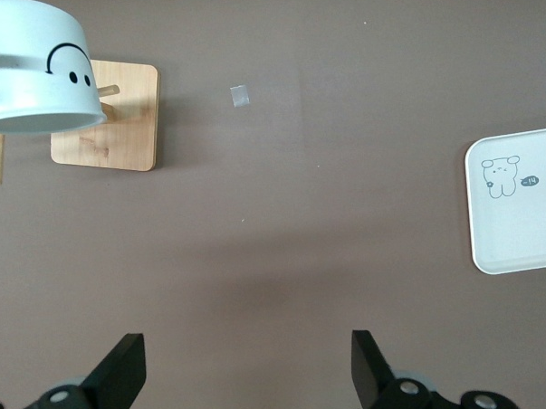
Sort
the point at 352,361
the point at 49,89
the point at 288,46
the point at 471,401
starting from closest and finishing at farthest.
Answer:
the point at 471,401
the point at 352,361
the point at 49,89
the point at 288,46

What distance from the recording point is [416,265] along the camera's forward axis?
568mm

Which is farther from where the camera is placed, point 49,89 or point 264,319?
point 264,319

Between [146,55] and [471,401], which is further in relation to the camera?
[146,55]

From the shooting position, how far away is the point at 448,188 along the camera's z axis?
0.55 meters

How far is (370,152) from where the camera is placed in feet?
1.80

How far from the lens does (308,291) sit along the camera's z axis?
576mm

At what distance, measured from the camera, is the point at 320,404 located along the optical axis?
59.8 centimetres

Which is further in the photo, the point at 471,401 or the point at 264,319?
the point at 264,319

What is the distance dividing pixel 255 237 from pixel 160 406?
346 millimetres

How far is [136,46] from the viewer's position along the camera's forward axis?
0.53 metres

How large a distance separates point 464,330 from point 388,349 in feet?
0.43

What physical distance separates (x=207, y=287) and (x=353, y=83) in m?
0.40

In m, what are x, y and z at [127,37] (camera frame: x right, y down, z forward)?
(-0.222, -0.255, 0.533)

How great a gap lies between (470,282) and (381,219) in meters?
0.18

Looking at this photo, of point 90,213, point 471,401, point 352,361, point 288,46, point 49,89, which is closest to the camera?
point 471,401

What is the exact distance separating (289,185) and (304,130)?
8.9 centimetres

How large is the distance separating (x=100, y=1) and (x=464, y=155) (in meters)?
0.61

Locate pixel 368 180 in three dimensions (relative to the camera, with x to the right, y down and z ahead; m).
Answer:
(0.151, -0.038, 0.553)

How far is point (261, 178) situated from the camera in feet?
1.82

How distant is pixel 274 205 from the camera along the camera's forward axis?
1.837 feet

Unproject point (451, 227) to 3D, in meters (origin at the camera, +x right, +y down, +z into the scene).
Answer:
(0.286, 0.037, 0.560)

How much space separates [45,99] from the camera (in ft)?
0.88
